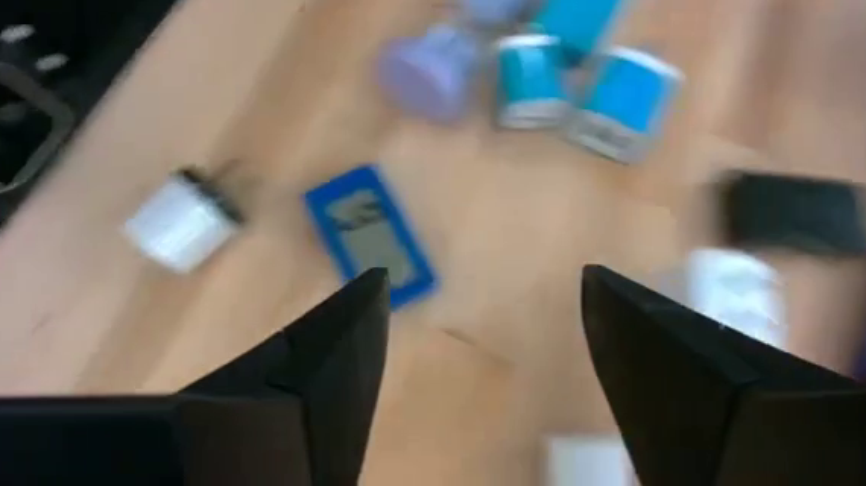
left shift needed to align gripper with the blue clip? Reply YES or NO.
YES

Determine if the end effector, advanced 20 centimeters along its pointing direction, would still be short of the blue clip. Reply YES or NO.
NO

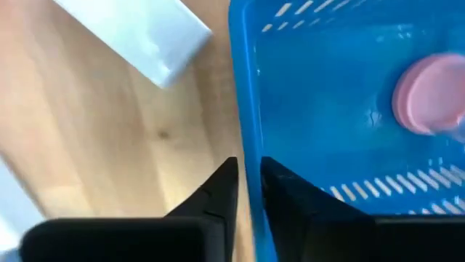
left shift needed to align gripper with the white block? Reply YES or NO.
YES

